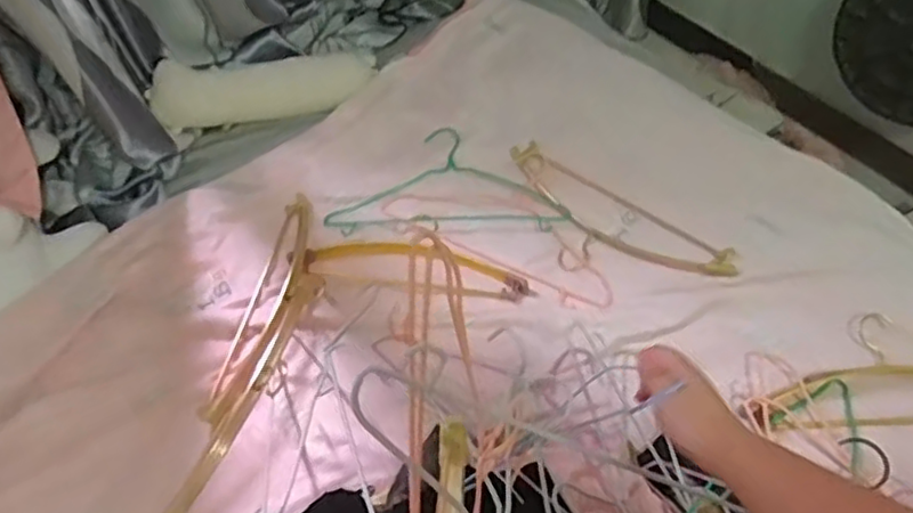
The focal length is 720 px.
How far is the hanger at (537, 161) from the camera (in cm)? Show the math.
Opposite edges: (510, 152), (736, 275)
Actual span ≈ 39.5 cm
Apparent span = √((736 - 510)² + (275 - 152)²) = 257 px
Distance from the camera = focal length · actual span / apparent span = 720 · 39.5 / 257 = 110.7 cm
